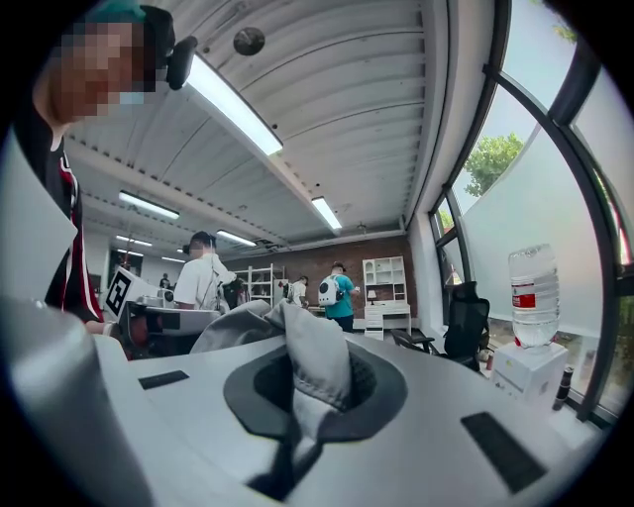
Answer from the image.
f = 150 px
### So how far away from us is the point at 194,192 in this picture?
2.37 m.

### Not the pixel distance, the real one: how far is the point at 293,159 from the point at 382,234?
3.20 m.

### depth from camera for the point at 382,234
4.15 m.

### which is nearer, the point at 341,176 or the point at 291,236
The point at 341,176.

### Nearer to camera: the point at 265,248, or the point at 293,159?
The point at 293,159.

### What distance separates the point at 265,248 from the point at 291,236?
1.23 m.

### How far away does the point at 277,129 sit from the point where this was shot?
1.46 m.

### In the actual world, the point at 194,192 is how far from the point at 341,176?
2.89 m.

